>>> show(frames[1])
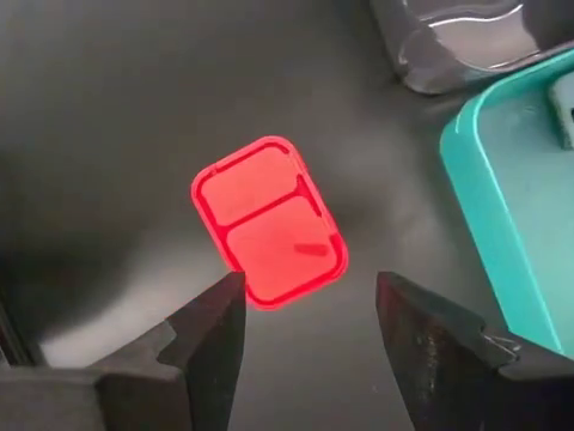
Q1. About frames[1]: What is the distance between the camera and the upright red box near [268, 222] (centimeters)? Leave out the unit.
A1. 15.9

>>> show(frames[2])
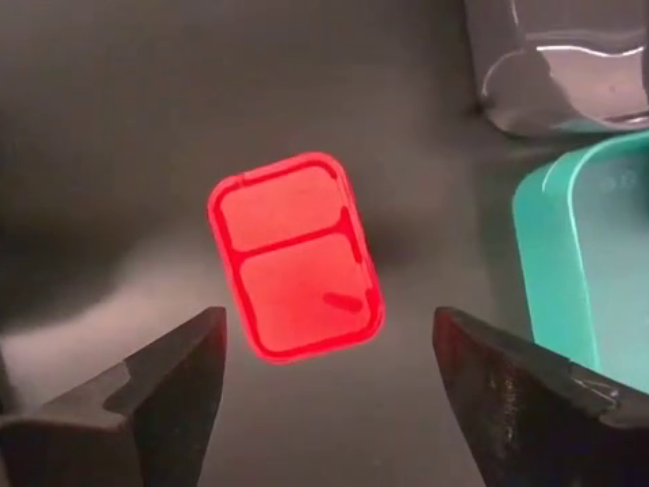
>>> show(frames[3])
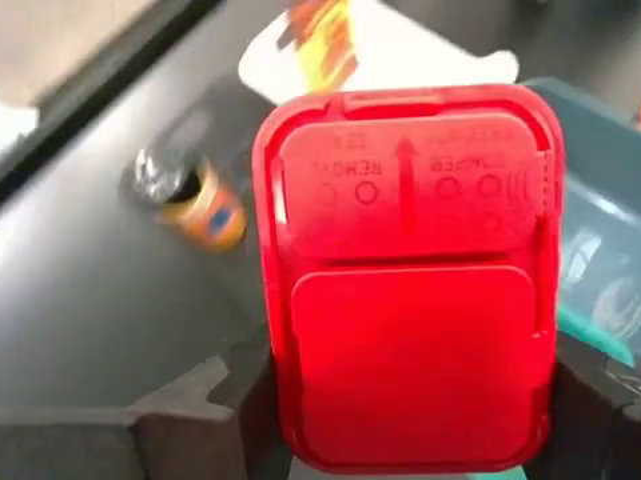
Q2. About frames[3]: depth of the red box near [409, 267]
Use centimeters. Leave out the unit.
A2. 6.7

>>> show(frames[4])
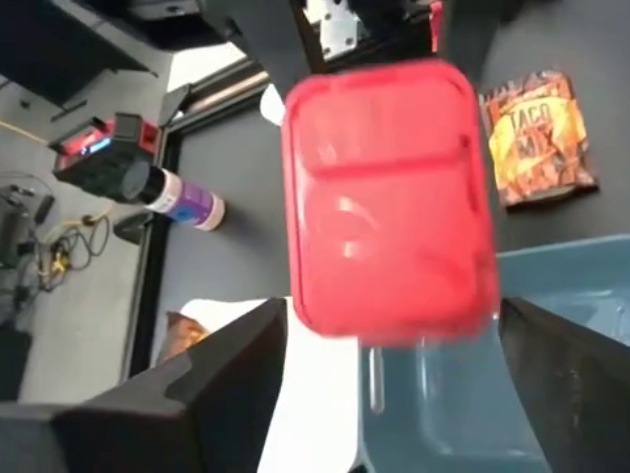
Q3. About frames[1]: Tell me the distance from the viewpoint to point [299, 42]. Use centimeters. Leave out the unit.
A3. 23.0

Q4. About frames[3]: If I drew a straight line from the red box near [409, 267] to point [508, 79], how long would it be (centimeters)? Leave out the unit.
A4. 31.4

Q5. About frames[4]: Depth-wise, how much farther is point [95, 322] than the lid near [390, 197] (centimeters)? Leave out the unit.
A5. 211.4

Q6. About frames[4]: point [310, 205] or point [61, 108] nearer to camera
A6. point [310, 205]

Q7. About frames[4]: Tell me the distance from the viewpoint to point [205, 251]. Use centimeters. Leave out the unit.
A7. 55.2

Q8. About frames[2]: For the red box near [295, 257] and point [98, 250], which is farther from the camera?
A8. point [98, 250]

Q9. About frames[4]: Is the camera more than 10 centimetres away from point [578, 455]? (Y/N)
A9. N

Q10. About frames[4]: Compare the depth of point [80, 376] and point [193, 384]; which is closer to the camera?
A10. point [193, 384]

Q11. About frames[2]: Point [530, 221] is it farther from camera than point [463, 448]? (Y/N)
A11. N

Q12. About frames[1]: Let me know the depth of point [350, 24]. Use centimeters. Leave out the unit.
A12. 22.8

